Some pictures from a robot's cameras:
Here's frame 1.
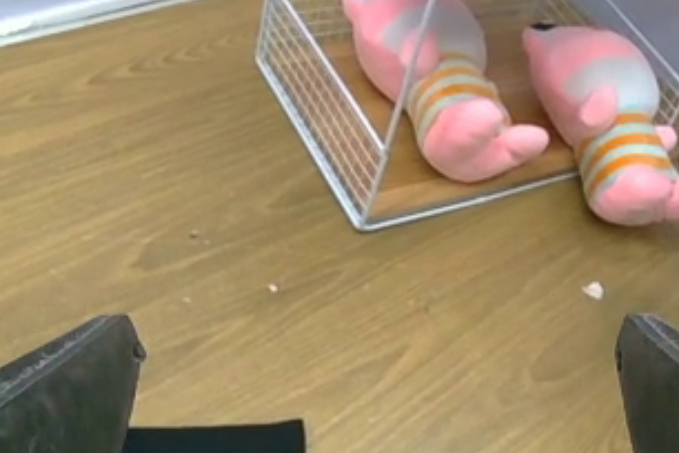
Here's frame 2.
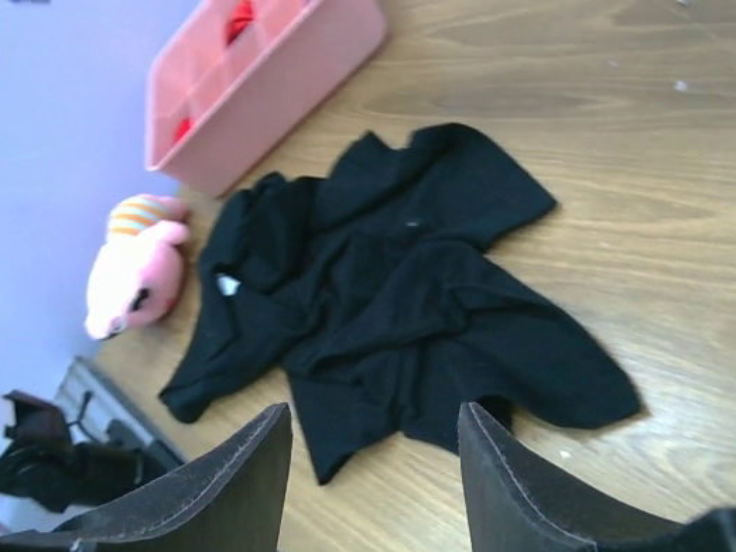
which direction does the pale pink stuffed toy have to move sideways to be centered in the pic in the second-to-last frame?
left
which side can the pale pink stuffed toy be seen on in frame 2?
left
